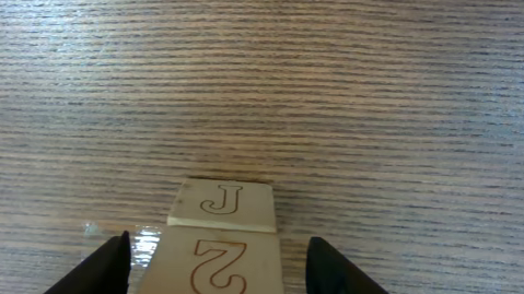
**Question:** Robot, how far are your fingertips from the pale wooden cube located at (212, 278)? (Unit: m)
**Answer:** 0.020 m

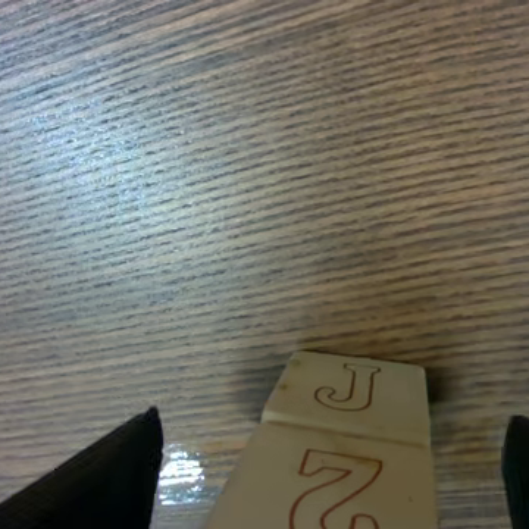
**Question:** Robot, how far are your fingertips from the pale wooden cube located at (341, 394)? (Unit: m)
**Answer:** 0.009 m

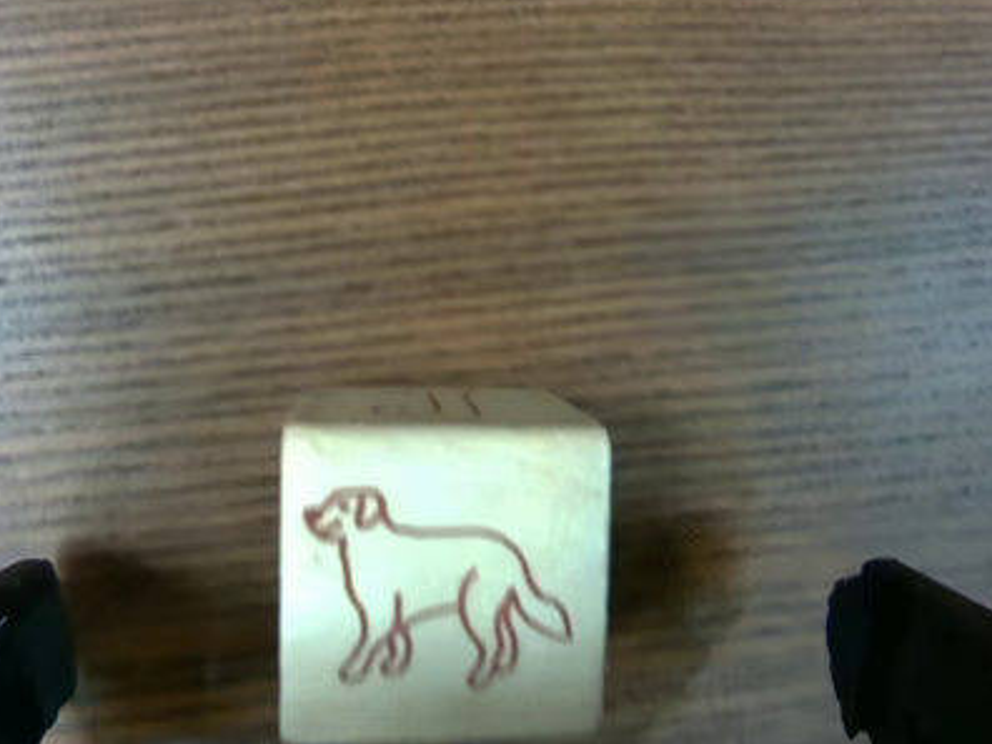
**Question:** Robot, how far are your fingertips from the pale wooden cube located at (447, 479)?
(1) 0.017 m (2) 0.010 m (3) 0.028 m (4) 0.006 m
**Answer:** (3) 0.028 m

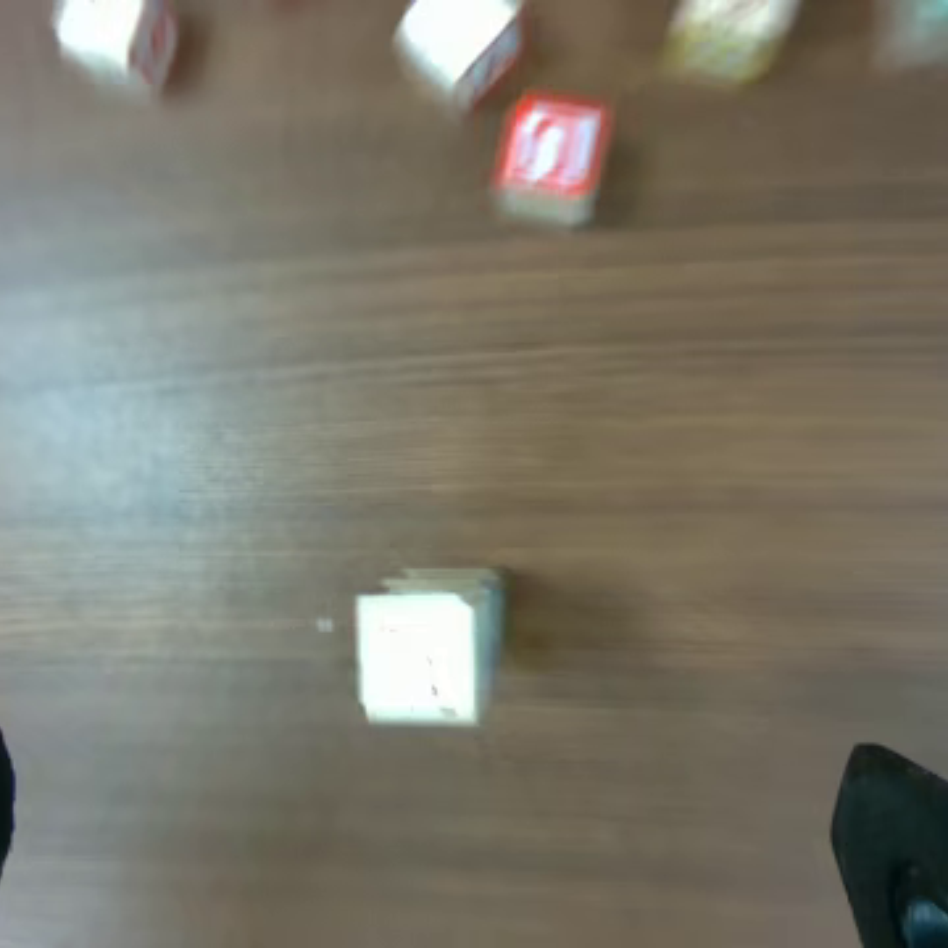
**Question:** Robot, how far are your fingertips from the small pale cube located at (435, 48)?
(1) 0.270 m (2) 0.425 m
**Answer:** (1) 0.270 m

